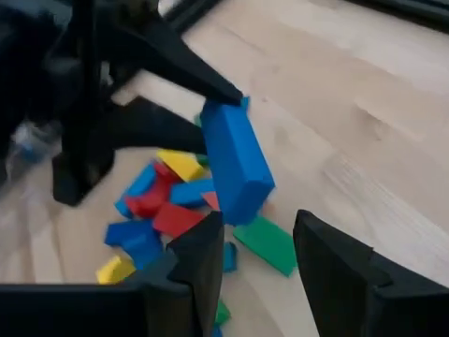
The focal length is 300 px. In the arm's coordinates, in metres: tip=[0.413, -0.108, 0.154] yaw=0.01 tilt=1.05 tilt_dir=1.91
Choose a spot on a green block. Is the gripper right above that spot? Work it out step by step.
Green block: pixel (267, 240)
Going straight down, the gripper lands at: (351, 301)
Error right in the picture ≈ -0.056 m
Error up in the picture ≈ 0.052 m
Picture right, in the arm's axes = (cos(yaw), sin(yaw)) = (cos(0.01), sin(0.01)) = (1.000, 0.010)
Picture up, in the arm's axes = (-sin(yaw), cos(yaw)) = (-0.010, 1.000)
Move = error right * picture right + error up * picture up = -0.056 * (1.000, 0.010) + 0.052 * (-0.010, 1.000) = (-0.057, 0.051) m
Goal = tip + move = (0.413, -0.108) + (-0.057, 0.051) = (0.356, -0.057) m
Length of the move = sqrt((-0.057)^2 + 0.051^2) = 0.076 m
Lined up (within 0.02 m)? 0.076 >= 0.02, so no
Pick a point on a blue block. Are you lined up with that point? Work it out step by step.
Blue block: pixel (242, 176)
Going straight down, the gripper lands at: (351, 301)
Error right in the picture ≈ -0.011 m
Error up in the picture ≈ 0.026 m
Picture right, in the arm's axes = (cos(yaw), sin(yaw)) = (cos(0.01), sin(0.01)) = (1.000, 0.010)
Picture up, in the arm's axes = (-sin(yaw), cos(yaw)) = (-0.010, 1.000)
Move = error right * picture right + error up * picture up = -0.011 * (1.000, 0.010) + 0.026 * (-0.010, 1.000) = (-0.011, 0.026) m
Goal = tip + move = (0.413, -0.108) + (-0.011, 0.026) = (0.402, -0.082) m
Length of the move = sqrt((-0.011)^2 + 0.026^2) = 0.028 m
Lined up (within 0.02 m)? 0.028 >= 0.02, so no
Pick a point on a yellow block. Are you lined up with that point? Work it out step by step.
Yellow block: pixel (180, 160)
Going straight down, the gripper lands at: (351, 301)
Error right in the picture ≈ -0.152 m
Error up in the picture ≈ 0.161 m
Picture right, in the arm's axes = (cos(yaw), sin(yaw)) = (cos(0.01), sin(0.01)) = (1.000, 0.010)
Picture up, in the arm's axes = (-sin(yaw), cos(yaw)) = (-0.010, 1.000)
Move = error right * picture right + error up * picture up = -0.152 * (1.000, 0.010) + 0.161 * (-0.010, 1.000) = (-0.154, 0.159) m
Goal = tip + move = (0.413, -0.108) + (-0.154, 0.159) = (0.259, 0.051) m
Length of the move = sqrt((-0.154)^2 + 0.159^2) = 0.221 m
Lined up (within 0.02 m)? 0.221 >= 0.02, so no
